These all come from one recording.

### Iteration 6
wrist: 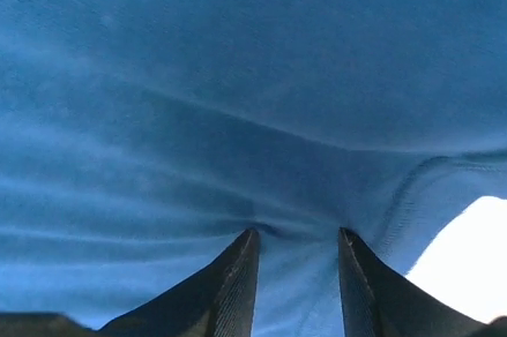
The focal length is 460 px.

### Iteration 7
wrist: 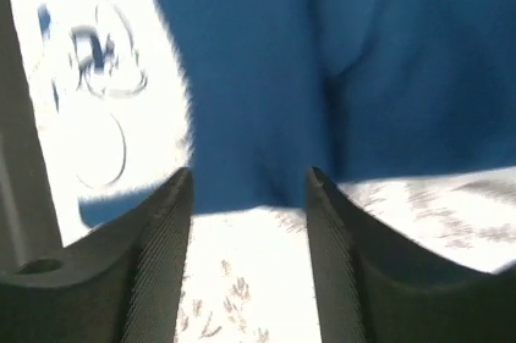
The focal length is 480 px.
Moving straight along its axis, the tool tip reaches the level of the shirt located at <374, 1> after 8.9 centimetres.
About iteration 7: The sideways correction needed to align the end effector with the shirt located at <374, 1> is 5.3 centimetres to the right.
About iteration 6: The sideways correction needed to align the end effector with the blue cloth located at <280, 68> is 0.4 centimetres to the left.
